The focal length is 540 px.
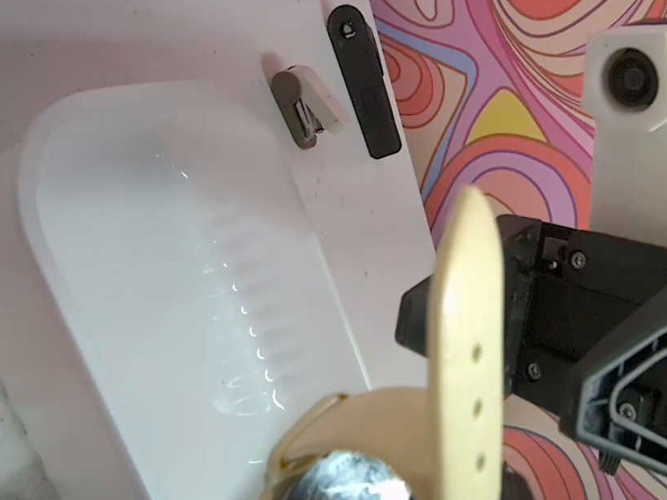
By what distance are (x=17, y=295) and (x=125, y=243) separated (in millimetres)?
88

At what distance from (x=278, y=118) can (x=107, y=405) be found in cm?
29.6

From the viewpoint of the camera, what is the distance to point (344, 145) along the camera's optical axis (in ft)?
1.866

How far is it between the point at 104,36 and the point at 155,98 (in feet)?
0.308

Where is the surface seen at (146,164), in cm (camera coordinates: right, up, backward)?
(-10.1, 4.7, -33.9)

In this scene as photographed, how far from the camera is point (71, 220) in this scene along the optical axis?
29.5 cm

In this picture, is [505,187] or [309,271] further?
[505,187]

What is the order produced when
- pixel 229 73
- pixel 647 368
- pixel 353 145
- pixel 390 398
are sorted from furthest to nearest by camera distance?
1. pixel 353 145
2. pixel 229 73
3. pixel 647 368
4. pixel 390 398

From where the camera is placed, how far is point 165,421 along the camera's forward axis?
316mm

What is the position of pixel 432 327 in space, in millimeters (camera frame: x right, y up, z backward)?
(12, -8, -63)

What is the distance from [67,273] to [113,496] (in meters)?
0.096

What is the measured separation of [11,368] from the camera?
253 mm

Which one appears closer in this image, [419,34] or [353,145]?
[353,145]

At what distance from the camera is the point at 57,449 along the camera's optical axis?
25.8cm

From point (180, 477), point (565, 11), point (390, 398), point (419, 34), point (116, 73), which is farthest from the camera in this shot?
point (419, 34)

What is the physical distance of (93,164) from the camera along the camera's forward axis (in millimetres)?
309

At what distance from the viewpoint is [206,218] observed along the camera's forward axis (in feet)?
1.219

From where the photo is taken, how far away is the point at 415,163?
0.785 metres

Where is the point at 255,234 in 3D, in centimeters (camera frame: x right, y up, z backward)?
(-4.7, 1.2, -38.5)

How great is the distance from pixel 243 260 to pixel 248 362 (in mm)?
61

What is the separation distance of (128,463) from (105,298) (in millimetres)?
90

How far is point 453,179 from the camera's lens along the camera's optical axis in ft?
2.485
